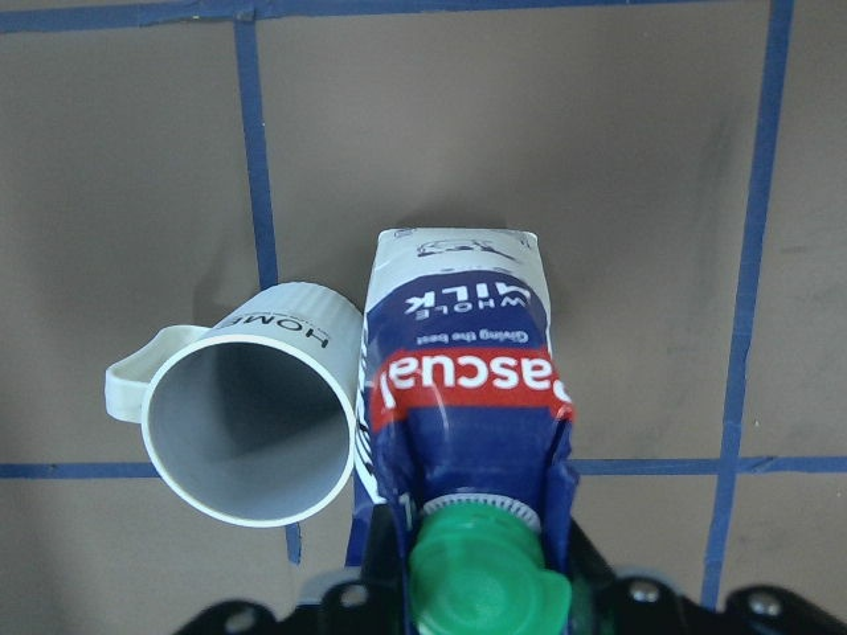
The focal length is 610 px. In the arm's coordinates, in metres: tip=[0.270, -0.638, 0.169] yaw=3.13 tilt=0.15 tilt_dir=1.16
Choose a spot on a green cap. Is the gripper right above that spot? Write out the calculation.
Green cap: at (481, 578)
Spot straight below the gripper: (468, 356)
Offset right in the picture ≈ 0.001 m
Offset up in the picture ≈ 0.012 m (as if seen from straight overhead; perspective puts the point's pixel below the landing spot)
Picture right, in the arm's axes = (cos(yaw), sin(yaw)) = (cos(3.13), sin(3.13)) = (-1.000, 0.012)
Picture up, in the arm's axes = (-sin(yaw), cos(yaw)) = (-0.012, -1.000)
Move = offset right × picture right + offset up × picture up = 0.001 × (-1.000, 0.012) + 0.012 × (-0.012, -1.000) = (-0.001, -0.012) m
Target = tip + move = (0.270, -0.638) + (-0.001, -0.012) = (0.269, -0.650) m
Length of the move = √((-0.001)² + (-0.012)²) = 0.012 m
Lined up (within 0.02 m)? 0.012 < 0.02, so yes
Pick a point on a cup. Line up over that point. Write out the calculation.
Cup: at (242, 402)
Spot straight below the gripper: (468, 356)
Offset right in the picture ≈ -0.116 m
Offset up in the picture ≈ -0.018 m
Picture right, in the arm's axes = (cos(yaw), sin(yaw)) = (cos(3.13), sin(3.13)) = (-1.000, 0.012)
Picture up, in the arm's axes = (-sin(yaw), cos(yaw)) = (-0.012, -1.000)
Move = offset right × picture right + offset up × picture up = -0.116 × (-1.000, 0.012) + (-0.018) × (-0.012, -1.000) = (0.116, 0.017) m
Target = tip + move = (0.270, -0.638) + (0.116, 0.017) = (0.386, -0.621) m
Length of the move = √(0.116² + 0.017²) = 0.117 m
Already lined up (within 0.02 m)? 0.117 ≥ 0.02, so no
